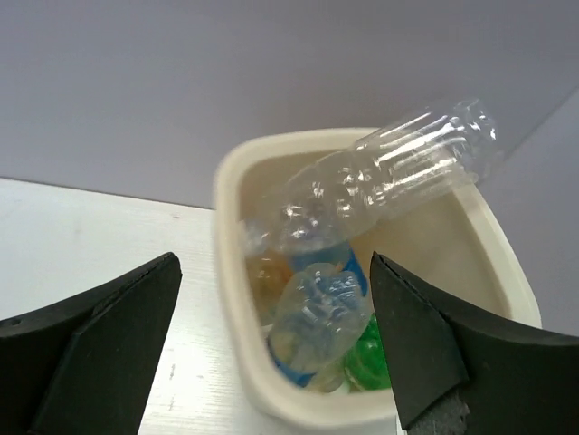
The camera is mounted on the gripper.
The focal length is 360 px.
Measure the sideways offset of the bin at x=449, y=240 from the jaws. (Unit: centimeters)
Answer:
14.0 right
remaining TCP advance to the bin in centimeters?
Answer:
9.6
